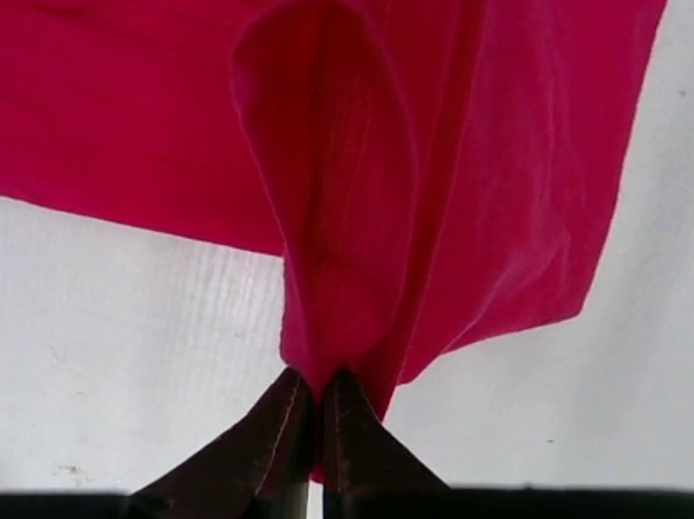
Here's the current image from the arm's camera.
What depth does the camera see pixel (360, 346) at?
About 0.144 m.
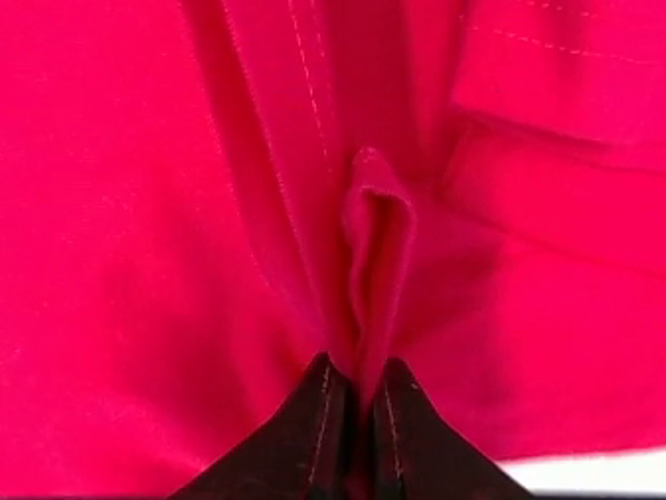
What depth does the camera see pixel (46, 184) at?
About 0.175 m.
